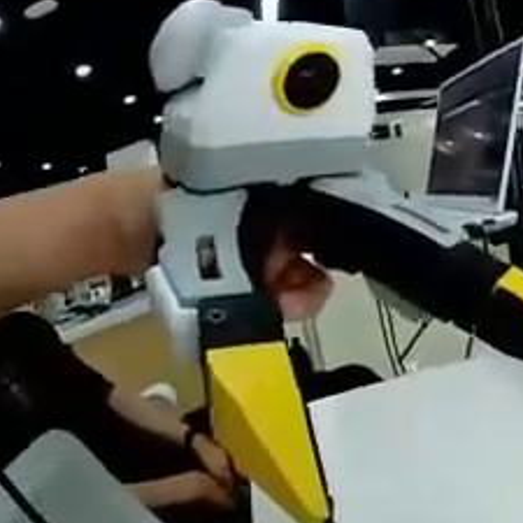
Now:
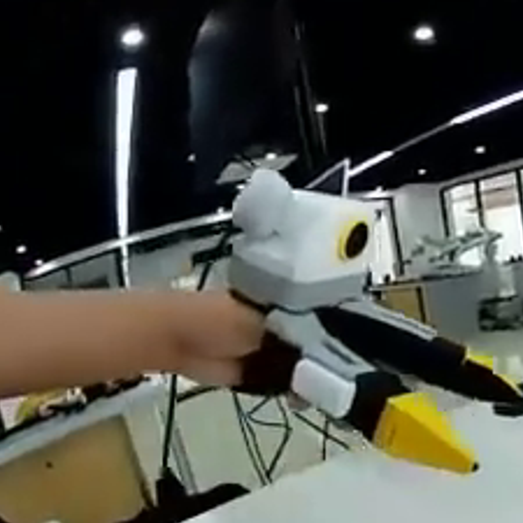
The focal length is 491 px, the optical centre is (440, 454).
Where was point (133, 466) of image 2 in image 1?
hidden
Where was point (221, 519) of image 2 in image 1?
[346, 407]
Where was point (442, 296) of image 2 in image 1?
out of view
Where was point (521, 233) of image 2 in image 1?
out of view
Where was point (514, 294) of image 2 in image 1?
out of view
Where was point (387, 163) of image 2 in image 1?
out of view
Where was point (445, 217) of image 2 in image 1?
out of view
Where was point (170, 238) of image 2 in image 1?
hidden
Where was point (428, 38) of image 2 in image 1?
out of view
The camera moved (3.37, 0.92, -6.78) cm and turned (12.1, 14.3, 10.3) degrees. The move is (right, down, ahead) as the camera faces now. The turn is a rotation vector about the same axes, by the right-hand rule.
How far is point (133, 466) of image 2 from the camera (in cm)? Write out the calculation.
Same point in image 1: hidden, so can't triangulate
Depth by eye ≈ 163.9 cm
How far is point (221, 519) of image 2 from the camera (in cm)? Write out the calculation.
Same point in image 1: (346, 407)
Lens distortion: too large to triangulate
Depth by eye ≈ 52.6 cm
